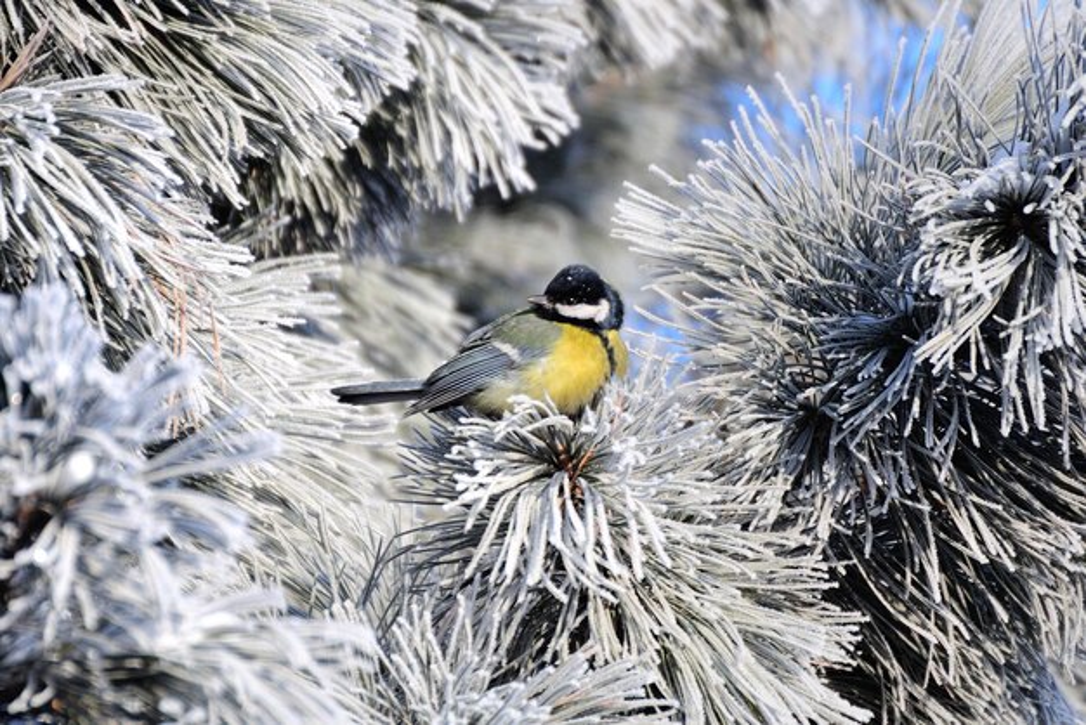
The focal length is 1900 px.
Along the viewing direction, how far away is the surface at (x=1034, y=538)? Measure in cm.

64.7 centimeters

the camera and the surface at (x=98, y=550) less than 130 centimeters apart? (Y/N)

Y

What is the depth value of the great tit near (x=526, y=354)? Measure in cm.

81.9 centimeters

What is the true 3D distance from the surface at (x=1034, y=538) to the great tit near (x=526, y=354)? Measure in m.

0.253 meters

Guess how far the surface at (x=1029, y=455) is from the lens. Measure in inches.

25.7 inches

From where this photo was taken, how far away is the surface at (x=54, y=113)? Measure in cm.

60.5 centimeters

